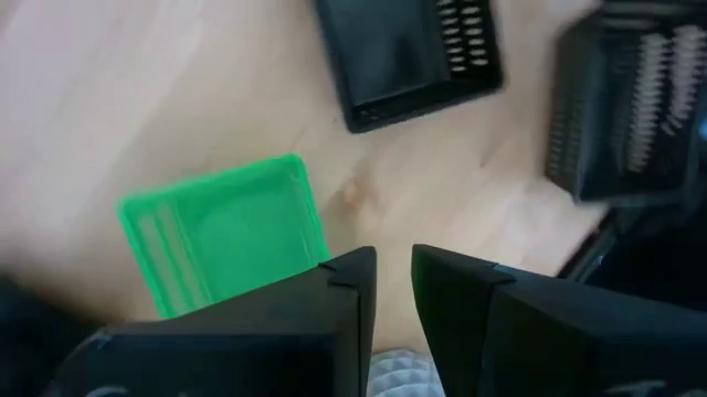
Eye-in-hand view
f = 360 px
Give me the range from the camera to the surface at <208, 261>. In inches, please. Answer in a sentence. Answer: Measured from the camera, the surface at <208, 261> is 11.6 in away.
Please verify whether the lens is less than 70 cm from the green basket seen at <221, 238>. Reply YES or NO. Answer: YES
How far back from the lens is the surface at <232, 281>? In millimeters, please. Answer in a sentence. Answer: The estimated depth of the surface at <232, 281> from the camera is 302 mm.
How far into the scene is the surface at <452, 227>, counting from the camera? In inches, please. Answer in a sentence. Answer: From where the picture was taken, the surface at <452, 227> is about 14.0 in away.
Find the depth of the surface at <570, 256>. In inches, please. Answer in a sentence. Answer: The estimated depth of the surface at <570, 256> from the camera is 15.7 in.
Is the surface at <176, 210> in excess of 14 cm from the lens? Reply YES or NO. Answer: YES
